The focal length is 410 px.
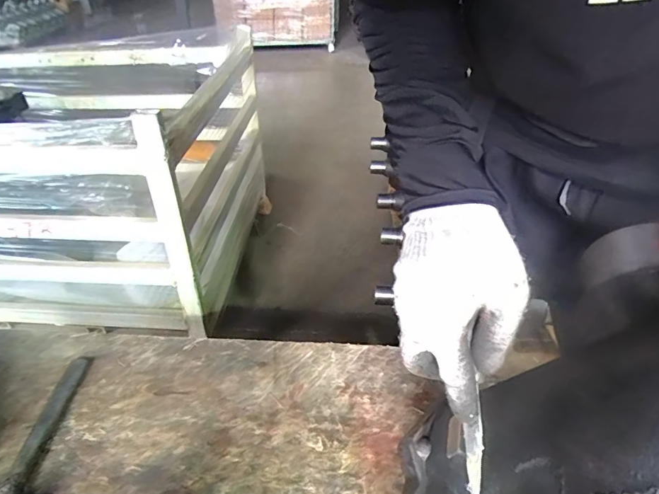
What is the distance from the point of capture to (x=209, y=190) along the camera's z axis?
1.04m

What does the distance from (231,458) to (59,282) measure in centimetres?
85.4

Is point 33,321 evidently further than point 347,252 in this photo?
No

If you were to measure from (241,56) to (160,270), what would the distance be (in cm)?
72.5

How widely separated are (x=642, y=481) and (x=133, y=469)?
1.596 ft

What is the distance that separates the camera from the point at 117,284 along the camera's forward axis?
1045mm

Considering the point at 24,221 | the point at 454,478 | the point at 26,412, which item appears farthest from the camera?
the point at 24,221

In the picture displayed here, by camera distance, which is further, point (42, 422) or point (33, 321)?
point (33, 321)

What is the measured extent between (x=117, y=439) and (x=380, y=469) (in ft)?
1.08

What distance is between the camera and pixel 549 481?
11.31 inches

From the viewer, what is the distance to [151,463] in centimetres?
47.7

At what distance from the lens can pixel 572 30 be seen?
237 mm

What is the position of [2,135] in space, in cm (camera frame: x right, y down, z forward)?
(-64.3, -21.8, 75.9)

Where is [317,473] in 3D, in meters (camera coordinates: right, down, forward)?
(-0.016, 0.265, 0.476)

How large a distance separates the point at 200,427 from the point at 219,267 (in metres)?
0.70

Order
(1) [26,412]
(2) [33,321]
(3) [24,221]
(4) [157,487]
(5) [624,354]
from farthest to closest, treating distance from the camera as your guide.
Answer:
1. (2) [33,321]
2. (3) [24,221]
3. (1) [26,412]
4. (4) [157,487]
5. (5) [624,354]

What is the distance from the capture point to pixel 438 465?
1.253ft

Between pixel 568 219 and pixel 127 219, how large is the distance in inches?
31.79

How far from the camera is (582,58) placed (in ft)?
0.83

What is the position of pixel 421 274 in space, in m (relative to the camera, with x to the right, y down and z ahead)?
(0.064, 0.020, 0.300)

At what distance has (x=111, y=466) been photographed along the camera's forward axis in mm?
473

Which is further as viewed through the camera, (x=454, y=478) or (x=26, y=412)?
(x=26, y=412)

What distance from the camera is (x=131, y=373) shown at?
1.904 ft
